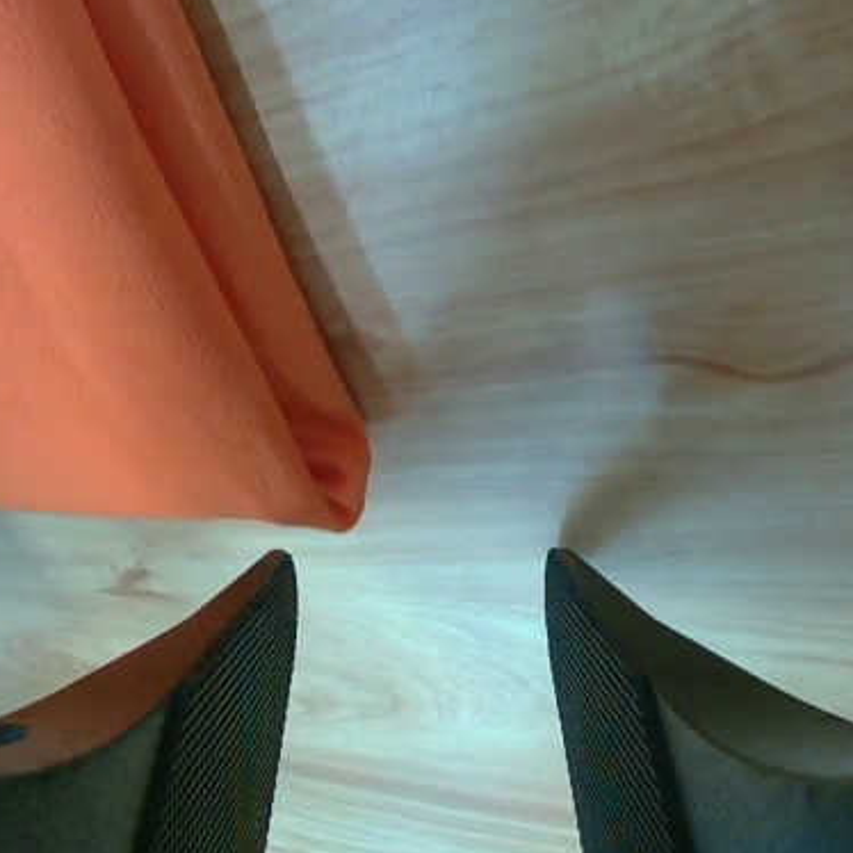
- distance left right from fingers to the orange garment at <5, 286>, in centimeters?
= 6.3 to the left
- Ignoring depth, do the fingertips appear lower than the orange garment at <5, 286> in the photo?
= yes
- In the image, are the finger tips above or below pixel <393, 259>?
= below
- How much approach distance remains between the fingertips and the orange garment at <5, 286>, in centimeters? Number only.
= 2.5
